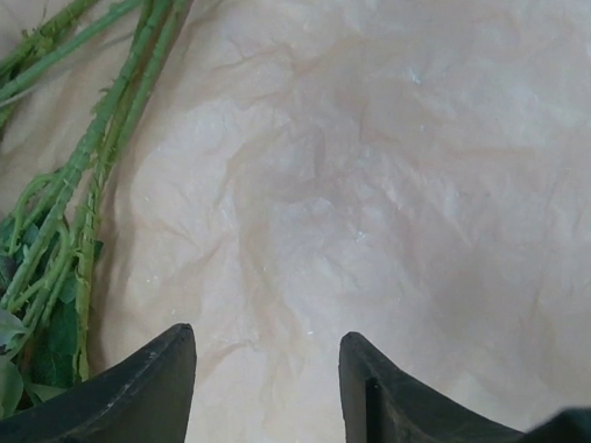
(1) In this picture, how far from the camera is the paper at x=463, y=177? [cm] Spell it out.
Solution: twenty-one centimetres
(2) Which way is the paper at x=463, y=177, left or right of the gripper jaws?
Solution: right
